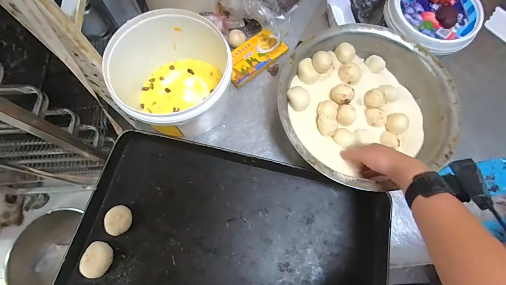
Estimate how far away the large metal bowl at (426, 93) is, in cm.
57.9
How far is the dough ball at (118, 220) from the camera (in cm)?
53.3
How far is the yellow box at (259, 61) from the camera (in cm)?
67.1
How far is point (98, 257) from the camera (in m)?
0.500
